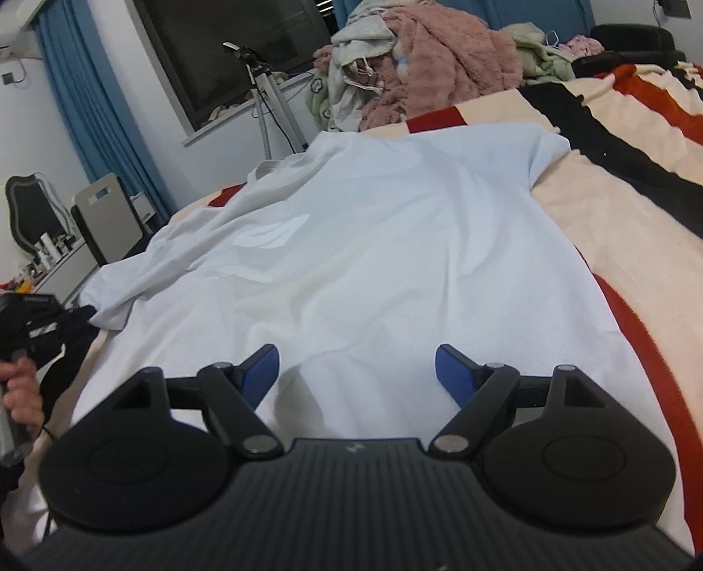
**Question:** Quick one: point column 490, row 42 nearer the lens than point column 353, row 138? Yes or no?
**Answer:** No

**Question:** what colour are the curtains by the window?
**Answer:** blue

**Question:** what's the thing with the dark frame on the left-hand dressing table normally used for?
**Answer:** looking at your reflection

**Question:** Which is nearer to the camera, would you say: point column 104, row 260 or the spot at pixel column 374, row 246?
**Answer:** That would be the spot at pixel column 374, row 246.

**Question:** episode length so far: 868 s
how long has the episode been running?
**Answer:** The episode has been running for 868 s.

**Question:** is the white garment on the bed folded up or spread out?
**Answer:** spread out

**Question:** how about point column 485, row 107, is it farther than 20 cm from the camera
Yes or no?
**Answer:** Yes

